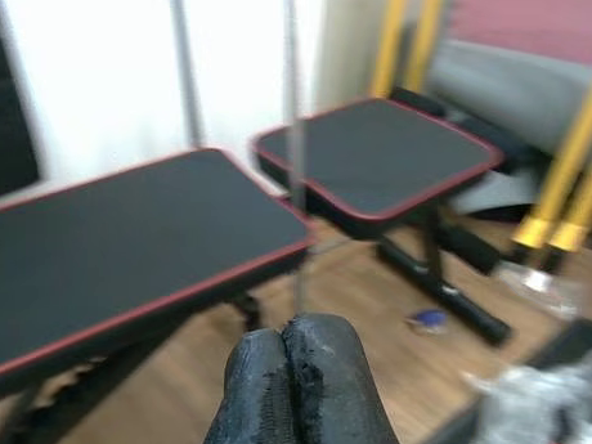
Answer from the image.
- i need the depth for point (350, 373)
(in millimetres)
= 76
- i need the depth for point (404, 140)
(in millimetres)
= 884
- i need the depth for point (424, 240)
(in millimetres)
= 1086
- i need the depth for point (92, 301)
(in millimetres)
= 526
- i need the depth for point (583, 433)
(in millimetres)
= 933
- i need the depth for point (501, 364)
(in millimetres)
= 1074
